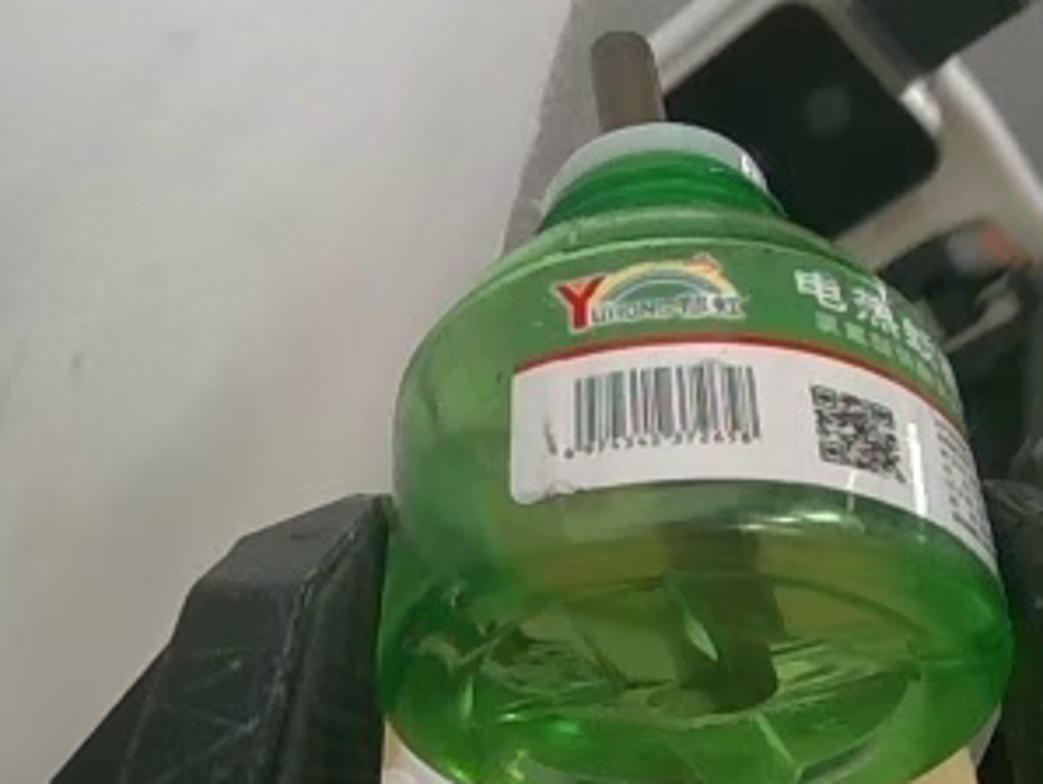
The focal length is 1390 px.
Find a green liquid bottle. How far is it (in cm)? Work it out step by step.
Position in the image: (691, 589)
Edge pixels: (397, 474), (974, 474)
Apparent span = 974 - 397 = 577 px
Actual span ~ 4.0 cm
Distance from the camera = focal length * actual span / apparent span = 1390 * 4.0 / 577 = 9.6 cm
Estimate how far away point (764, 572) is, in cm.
8.7
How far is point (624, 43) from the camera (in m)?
0.212
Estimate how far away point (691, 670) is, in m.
0.095
